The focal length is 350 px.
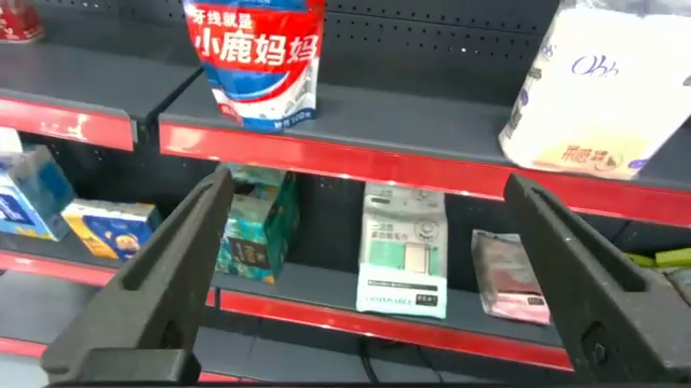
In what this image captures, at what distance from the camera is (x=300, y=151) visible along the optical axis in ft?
1.325

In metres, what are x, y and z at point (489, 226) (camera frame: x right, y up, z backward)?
(0.338, -0.060, -0.822)

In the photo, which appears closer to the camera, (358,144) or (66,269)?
(358,144)

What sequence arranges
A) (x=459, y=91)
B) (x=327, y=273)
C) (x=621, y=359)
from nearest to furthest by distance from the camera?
(x=621, y=359), (x=459, y=91), (x=327, y=273)

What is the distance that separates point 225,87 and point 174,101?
0.088 m

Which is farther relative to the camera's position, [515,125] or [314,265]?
[314,265]

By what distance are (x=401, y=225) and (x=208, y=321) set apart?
0.577 metres

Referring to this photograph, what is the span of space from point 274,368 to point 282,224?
0.421 m

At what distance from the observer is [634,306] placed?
3.07 inches

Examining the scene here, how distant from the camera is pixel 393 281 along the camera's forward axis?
658mm

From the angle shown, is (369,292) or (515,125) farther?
(369,292)

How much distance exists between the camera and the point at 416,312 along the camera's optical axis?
2.135 feet

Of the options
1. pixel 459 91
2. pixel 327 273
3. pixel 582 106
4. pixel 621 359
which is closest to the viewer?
pixel 621 359

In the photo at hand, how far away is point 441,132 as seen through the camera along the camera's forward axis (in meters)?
0.435

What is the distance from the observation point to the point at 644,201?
39.6 cm

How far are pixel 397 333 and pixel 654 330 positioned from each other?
0.633 meters

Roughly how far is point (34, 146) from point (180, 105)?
39.9 cm

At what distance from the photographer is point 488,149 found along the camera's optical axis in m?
0.416

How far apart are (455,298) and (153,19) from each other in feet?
2.455

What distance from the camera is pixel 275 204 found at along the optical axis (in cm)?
60.4

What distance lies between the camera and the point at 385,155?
15.75 inches

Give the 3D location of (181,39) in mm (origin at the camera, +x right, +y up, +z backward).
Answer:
(-256, 256, -558)

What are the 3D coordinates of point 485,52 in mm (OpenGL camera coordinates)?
(231, 243, -575)
